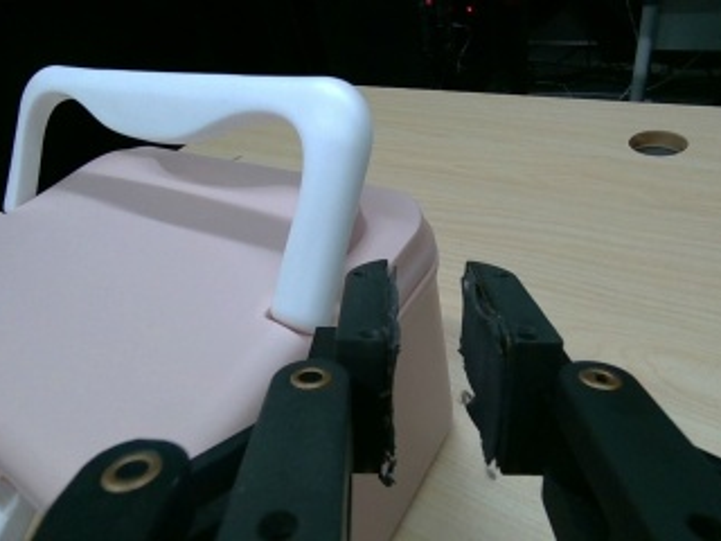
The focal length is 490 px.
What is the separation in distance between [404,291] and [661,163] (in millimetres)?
364

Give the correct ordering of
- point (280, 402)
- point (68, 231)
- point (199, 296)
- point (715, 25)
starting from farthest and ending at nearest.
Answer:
point (715, 25) > point (68, 231) > point (199, 296) > point (280, 402)

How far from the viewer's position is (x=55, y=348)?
166 mm

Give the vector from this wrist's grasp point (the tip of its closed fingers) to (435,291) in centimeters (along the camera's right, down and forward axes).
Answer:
(1.6, 0.2, 8.5)

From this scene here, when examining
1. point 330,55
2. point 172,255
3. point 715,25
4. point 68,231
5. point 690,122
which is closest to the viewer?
point 172,255

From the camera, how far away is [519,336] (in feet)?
0.244

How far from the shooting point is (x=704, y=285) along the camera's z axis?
1.020ft

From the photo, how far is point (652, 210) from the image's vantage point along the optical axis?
376 mm

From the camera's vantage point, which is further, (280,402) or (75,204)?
(75,204)

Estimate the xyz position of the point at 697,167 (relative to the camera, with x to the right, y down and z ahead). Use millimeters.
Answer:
(289, -88, 404)

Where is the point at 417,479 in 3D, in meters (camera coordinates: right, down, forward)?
(0.029, 0.105, 0.244)

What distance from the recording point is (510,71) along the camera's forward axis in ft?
6.011

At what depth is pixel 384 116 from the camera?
607mm

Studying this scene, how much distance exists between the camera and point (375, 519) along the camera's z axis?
8.34 inches

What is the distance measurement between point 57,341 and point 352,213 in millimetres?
110

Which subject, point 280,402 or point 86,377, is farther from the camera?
point 86,377

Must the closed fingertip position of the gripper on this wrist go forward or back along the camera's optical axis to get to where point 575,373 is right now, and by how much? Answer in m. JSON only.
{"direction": "back", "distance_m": 0.041}

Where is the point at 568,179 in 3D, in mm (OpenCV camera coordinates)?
(187, -82, 429)

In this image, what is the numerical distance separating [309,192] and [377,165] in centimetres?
38.4

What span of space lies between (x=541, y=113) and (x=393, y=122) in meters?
0.171

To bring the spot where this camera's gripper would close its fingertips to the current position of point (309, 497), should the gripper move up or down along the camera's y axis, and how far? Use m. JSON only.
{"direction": "down", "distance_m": 0.017}

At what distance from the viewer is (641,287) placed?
0.321 meters

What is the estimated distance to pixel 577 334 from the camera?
305 mm

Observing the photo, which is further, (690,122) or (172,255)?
(690,122)

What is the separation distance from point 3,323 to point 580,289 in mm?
319

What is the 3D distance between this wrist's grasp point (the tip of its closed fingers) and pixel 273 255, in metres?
0.078

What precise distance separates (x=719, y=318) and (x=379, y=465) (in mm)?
304
